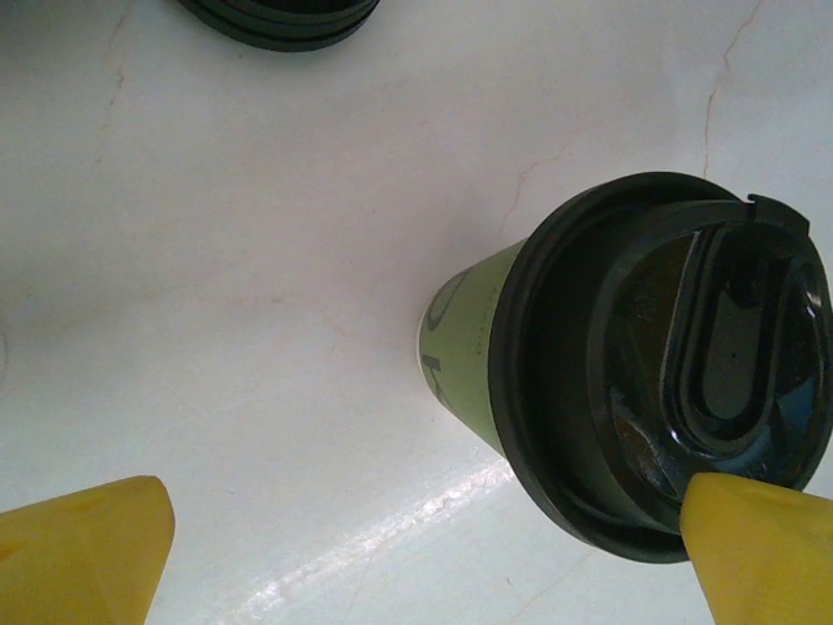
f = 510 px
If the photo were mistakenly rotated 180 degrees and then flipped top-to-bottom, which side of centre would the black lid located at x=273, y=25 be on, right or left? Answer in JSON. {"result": "right"}
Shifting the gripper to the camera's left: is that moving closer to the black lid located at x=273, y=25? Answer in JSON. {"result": "yes"}
